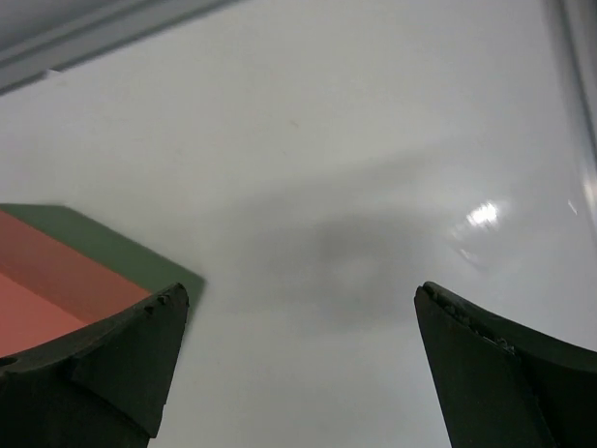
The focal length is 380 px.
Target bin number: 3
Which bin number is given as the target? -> Bin 3
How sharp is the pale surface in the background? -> It's blurry and out of focus.
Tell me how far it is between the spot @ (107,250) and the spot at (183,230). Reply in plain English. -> Best guess: 9 cm.
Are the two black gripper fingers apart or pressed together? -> The two black fingers are apart, with a wide gap between them.
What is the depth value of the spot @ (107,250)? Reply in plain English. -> About 39 cm from the camera.
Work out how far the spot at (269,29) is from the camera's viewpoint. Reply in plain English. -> Somewhere near 34 cm.
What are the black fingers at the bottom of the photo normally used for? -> They are normally used for gripping and picking up objects.
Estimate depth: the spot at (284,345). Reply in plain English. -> Roughly 35 cm from the viewpoint.
